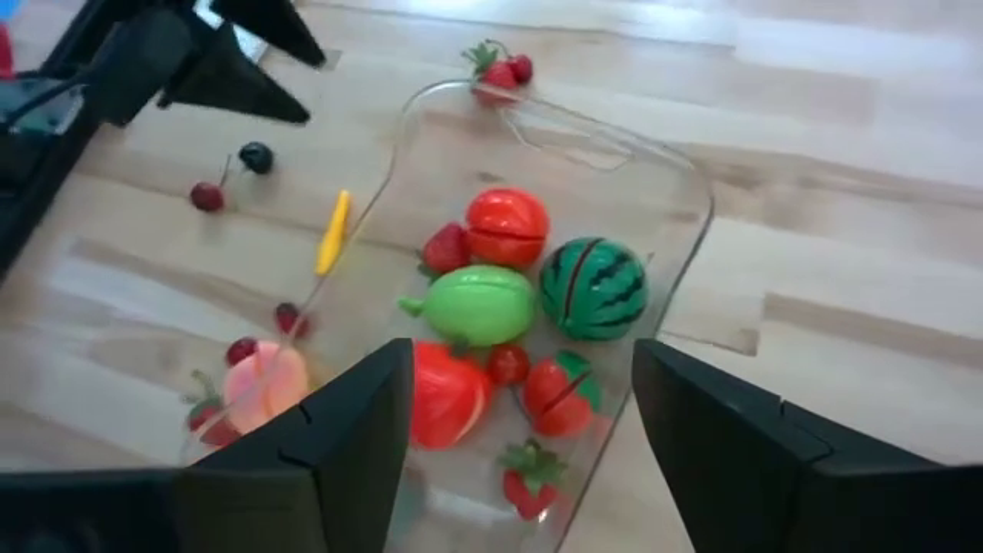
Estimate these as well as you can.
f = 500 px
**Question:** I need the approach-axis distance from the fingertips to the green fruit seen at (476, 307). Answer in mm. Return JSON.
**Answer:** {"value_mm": 165}

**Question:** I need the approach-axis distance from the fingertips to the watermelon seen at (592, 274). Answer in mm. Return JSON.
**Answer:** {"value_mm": 160}

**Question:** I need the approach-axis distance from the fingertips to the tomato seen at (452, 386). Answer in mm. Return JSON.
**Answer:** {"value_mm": 137}

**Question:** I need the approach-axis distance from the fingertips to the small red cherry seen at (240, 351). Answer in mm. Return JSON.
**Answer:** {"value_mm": 193}

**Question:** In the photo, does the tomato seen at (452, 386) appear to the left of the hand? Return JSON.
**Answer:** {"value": true}

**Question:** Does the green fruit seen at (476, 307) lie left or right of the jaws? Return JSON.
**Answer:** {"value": "left"}

